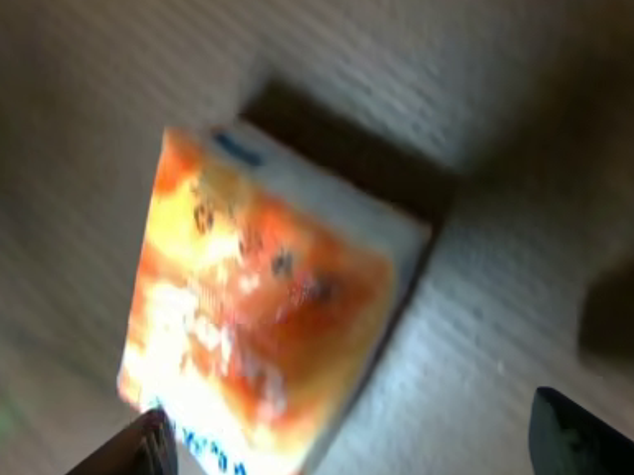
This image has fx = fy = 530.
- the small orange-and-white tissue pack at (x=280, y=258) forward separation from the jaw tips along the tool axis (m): 0.011
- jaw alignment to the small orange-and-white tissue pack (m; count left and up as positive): [+0.009, +0.031]
